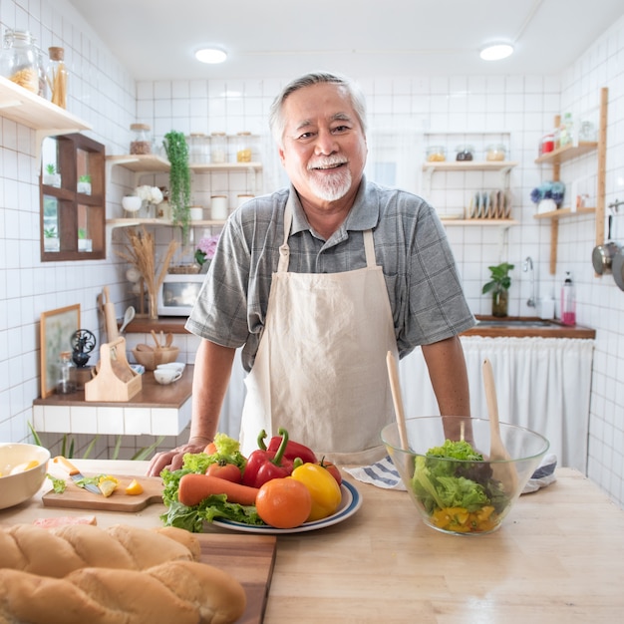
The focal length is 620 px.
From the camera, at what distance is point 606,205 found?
3.18 m

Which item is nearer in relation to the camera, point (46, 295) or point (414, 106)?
point (46, 295)

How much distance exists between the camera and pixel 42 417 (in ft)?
8.57

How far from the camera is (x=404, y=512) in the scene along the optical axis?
1.04 meters

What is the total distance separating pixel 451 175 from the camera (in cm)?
400

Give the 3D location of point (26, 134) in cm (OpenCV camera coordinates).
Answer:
(-112, -70, 244)

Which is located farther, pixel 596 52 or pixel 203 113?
pixel 203 113

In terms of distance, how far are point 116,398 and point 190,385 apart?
0.41 meters

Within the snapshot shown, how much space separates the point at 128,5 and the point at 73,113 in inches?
21.6

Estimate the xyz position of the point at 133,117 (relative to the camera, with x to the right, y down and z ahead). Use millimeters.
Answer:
(-1137, -1239, 3939)

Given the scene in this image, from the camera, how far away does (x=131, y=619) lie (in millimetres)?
626

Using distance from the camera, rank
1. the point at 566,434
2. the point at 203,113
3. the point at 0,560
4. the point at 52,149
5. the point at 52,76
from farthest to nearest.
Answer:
the point at 203,113
the point at 566,434
the point at 52,149
the point at 52,76
the point at 0,560

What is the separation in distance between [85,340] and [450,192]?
2443 millimetres

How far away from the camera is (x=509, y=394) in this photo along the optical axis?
338 centimetres

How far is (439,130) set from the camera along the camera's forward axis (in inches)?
157

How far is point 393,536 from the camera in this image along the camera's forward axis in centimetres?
95

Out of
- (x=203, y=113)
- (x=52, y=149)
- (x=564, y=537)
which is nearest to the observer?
(x=564, y=537)

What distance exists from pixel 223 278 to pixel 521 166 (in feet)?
9.77

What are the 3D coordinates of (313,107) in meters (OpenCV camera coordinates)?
(0.00, -0.50, 1.52)

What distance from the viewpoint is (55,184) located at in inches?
108

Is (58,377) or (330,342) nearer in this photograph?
(330,342)

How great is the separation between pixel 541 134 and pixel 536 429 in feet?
6.14

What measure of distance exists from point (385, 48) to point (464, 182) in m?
1.02
